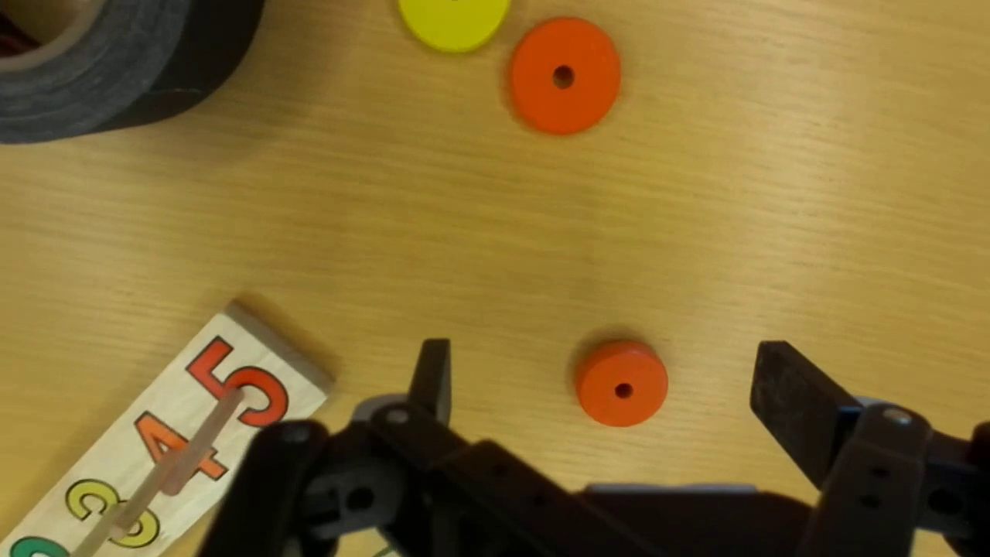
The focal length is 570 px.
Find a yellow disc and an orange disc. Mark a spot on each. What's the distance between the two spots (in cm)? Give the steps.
Yellow disc: pixel (455, 24), depth ≈ 18.0 cm
Orange disc: pixel (565, 72), depth ≈ 18.9 cm
Offset in the image plane ≈ 3.8 cm
Depth offset = 18.9 − 18.0 = 0.9 cm
Total distance = √(offset in the image plane² + depth offset²) = √(3.8² + 0.9²) = 3.9 cm
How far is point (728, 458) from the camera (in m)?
0.258
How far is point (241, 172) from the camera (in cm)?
20.7
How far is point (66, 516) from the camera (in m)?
0.247
